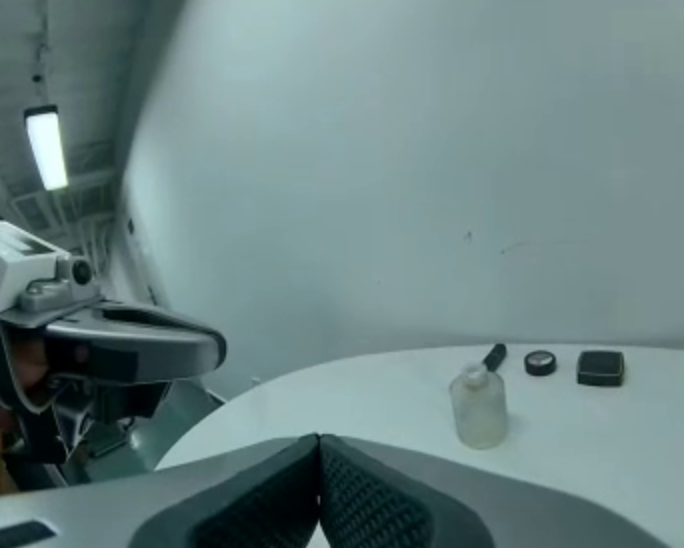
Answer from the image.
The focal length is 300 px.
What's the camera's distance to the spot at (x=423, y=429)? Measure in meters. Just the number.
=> 0.394
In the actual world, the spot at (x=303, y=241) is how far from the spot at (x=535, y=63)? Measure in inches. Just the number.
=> 26.9
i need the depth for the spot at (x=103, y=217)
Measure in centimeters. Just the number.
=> 316.0
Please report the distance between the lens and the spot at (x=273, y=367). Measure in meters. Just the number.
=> 1.301
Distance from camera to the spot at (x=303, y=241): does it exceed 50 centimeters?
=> yep
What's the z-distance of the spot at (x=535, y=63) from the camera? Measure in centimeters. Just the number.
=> 36.9
